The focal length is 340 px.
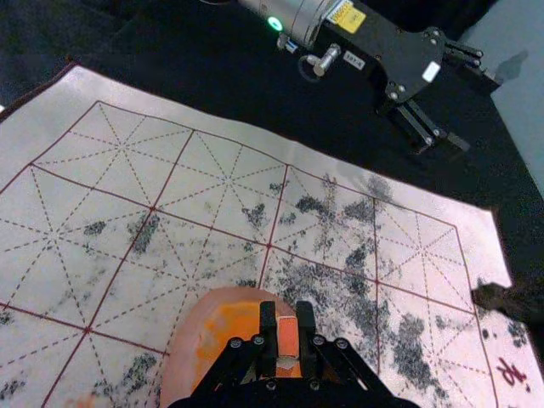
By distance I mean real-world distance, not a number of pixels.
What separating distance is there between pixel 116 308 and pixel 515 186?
0.494 m

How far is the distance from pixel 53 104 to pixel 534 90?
0.657 m

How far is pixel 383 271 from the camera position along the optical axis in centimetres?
29.6

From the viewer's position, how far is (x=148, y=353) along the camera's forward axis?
0.206 metres

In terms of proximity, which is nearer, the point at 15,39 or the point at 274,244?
the point at 274,244

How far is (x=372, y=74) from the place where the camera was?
0.265 m

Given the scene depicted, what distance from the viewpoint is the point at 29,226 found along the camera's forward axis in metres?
0.231

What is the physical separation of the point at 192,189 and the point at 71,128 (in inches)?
4.75

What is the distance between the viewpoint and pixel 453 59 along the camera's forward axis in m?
0.274

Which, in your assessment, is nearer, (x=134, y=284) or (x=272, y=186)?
(x=134, y=284)

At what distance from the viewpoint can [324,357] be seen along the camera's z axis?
13.9cm

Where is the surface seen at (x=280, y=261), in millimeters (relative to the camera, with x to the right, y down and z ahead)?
(9, 46, 272)

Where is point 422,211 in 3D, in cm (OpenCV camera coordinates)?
(16.5, 0.8, 35.9)

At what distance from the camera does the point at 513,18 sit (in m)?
0.619

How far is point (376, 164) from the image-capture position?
386 millimetres

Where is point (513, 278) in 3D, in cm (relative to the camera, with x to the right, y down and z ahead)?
(24.7, 7.5, 33.6)

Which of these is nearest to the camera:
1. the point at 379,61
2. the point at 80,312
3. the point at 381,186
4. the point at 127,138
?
the point at 80,312

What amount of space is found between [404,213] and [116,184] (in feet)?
0.910

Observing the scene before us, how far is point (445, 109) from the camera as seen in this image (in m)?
0.524

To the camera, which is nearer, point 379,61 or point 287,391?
point 287,391

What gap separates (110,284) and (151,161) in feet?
0.379

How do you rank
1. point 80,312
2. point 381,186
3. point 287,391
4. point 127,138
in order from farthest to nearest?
point 381,186 > point 127,138 > point 80,312 > point 287,391

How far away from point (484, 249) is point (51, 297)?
1.286 feet
